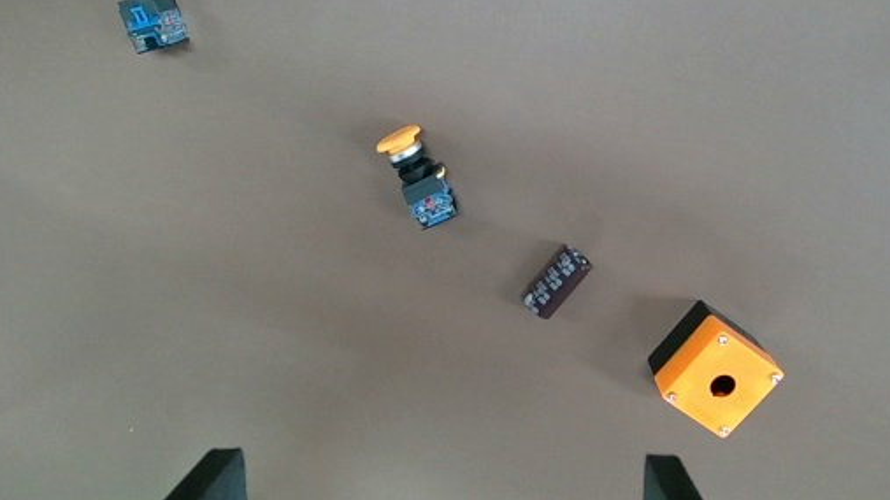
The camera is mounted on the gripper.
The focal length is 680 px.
Q: what's the side-to-side gap from the fingers to the orange box @ (711, 369)
A: About 19 cm to the right.
Q: the depth at the orange box @ (711, 369)?
A: About 56 cm from the camera.
